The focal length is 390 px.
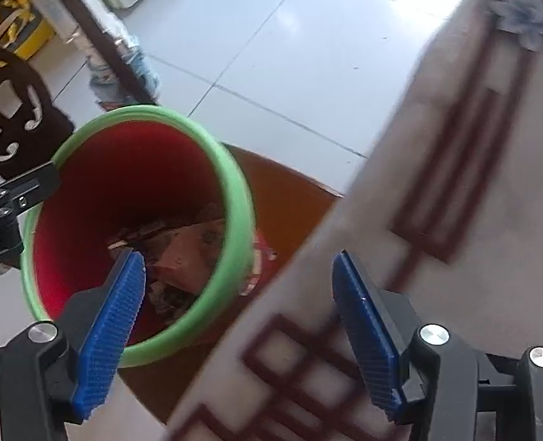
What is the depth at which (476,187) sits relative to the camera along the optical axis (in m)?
0.213

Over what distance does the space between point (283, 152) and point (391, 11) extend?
634mm

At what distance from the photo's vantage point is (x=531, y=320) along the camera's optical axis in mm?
185

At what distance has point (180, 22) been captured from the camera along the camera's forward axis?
1.290m

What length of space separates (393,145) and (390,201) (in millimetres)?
42

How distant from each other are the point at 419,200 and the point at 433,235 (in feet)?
0.073

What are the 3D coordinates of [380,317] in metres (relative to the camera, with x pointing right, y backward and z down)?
(0.025, -0.085, 0.023)

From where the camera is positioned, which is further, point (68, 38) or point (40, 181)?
point (68, 38)

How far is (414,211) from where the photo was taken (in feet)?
0.711

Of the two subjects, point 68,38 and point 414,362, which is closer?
point 414,362

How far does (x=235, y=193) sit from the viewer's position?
1.061 ft

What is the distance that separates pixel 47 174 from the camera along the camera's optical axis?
185 mm

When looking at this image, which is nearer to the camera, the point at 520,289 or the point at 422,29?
the point at 520,289

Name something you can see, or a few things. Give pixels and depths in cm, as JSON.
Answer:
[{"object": "worktop", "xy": [526, 241], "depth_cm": 19.8}]

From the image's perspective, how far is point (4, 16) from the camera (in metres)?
1.315

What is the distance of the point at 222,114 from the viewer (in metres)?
1.136

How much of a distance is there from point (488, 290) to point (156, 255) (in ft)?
1.264

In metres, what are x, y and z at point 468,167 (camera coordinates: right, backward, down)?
(0.121, -0.217, -0.028)
